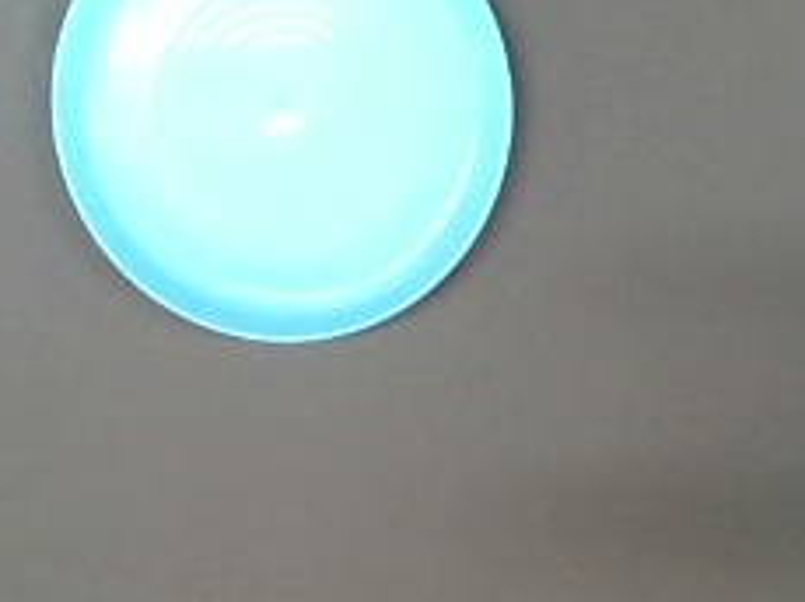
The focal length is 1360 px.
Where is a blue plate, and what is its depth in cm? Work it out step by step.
Pixel: (285, 92)
Edge pixels: (54, 105), (512, 105)
Size in pixels = 512 − 54 = 458 px
Physical size ≈ 18.7 cm
Distance from the camera = focal length × physical size ÷ size in pixels = 1360 × 18.7 ÷ 458 = 55.5 cm
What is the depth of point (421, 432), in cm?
59.7
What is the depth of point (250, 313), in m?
0.574
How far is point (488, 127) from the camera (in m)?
0.555
